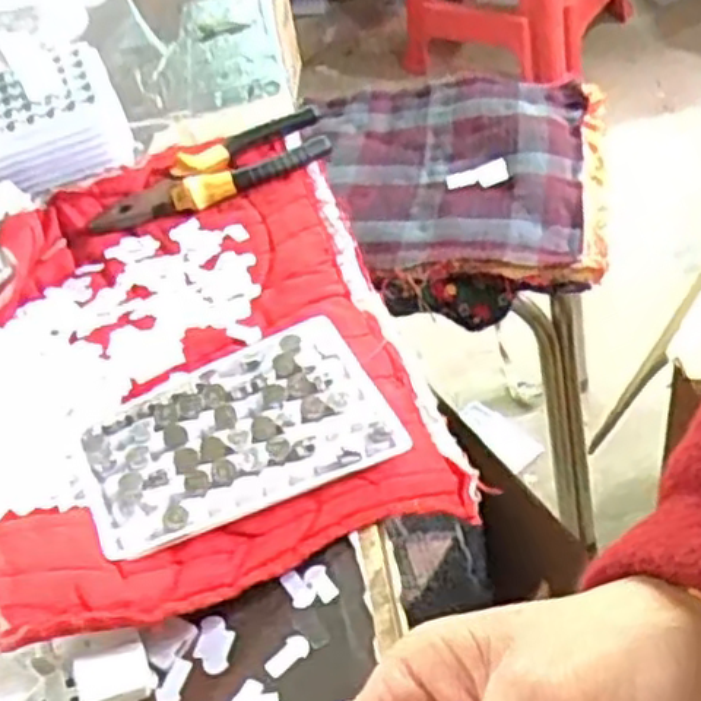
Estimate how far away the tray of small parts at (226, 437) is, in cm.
41.2
